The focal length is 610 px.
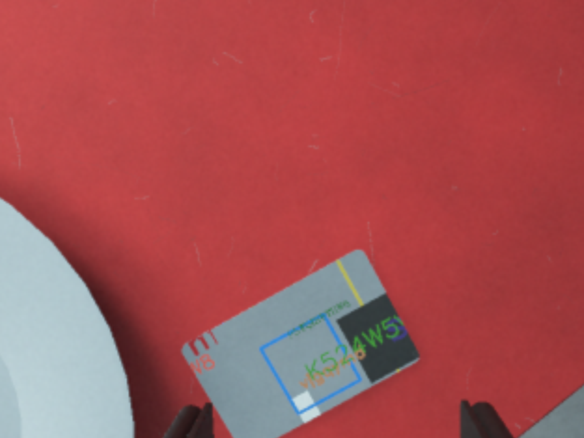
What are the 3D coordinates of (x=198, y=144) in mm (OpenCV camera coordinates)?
(-37, -29, 249)

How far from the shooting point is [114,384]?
237 millimetres

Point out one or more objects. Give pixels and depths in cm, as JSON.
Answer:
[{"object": "card", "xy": [301, 351], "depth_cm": 25.0}]

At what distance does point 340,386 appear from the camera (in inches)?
9.85

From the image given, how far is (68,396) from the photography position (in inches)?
9.50

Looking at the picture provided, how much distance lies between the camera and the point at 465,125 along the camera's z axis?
0.248m

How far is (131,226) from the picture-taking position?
0.822ft

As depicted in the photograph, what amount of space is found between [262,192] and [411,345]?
3.49 inches

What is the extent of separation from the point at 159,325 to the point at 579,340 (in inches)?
6.96

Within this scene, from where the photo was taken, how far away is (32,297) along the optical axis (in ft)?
0.786

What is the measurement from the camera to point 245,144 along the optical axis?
9.81 inches

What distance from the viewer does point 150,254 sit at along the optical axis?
0.251 meters

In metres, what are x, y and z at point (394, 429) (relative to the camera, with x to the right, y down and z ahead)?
(0.044, 0.090, 0.251)
